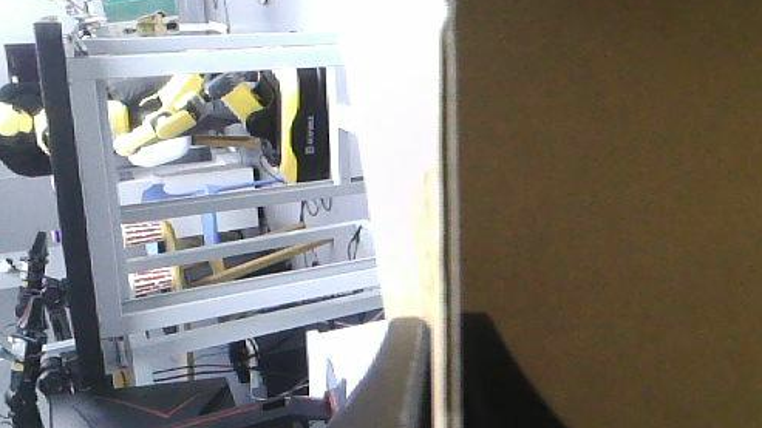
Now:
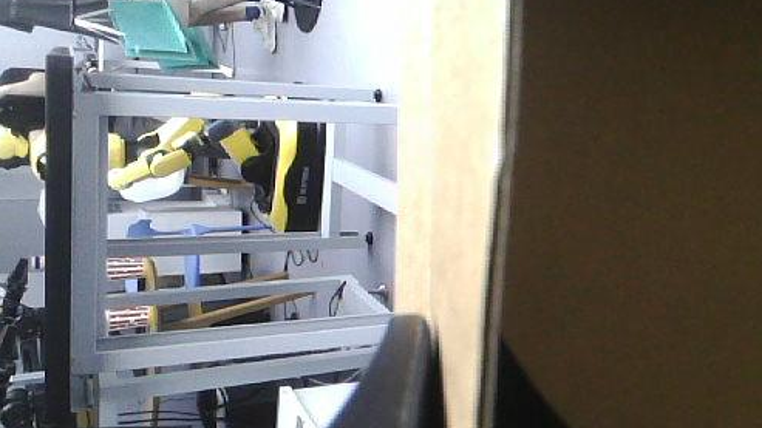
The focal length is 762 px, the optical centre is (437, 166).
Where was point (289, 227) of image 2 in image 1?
[301, 178]
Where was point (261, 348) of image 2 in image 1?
[286, 296]
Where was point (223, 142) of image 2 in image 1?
[225, 99]
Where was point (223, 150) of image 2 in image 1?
[226, 107]
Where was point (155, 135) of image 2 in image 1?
[156, 98]
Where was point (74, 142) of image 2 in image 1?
[74, 111]
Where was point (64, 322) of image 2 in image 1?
[88, 290]
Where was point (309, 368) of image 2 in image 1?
[335, 312]
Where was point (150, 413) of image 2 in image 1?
[185, 368]
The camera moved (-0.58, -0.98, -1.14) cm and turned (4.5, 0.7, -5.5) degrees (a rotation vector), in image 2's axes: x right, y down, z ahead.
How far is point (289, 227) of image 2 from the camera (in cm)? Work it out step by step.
Match in image 1: (301, 178)
Lens distortion: small
With the camera's turn undone = (301, 178) rotated by (-4.5, -0.7, 5.5) degrees = (287, 224)
Shift in y = 224 − 227 = -3 px, too small to triangulate
Estimated depth ≈ 237.1 cm
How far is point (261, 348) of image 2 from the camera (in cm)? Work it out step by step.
Match in image 1: (286, 296)
Lens distortion: small
With the camera's turn undone = (286, 296) rotated by (-4.5, -0.7, 5.5) degrees = (259, 343)
Shift in y = 343 − 348 = -5 px, too small to triangulate
Estimated depth ≈ 135.6 cm
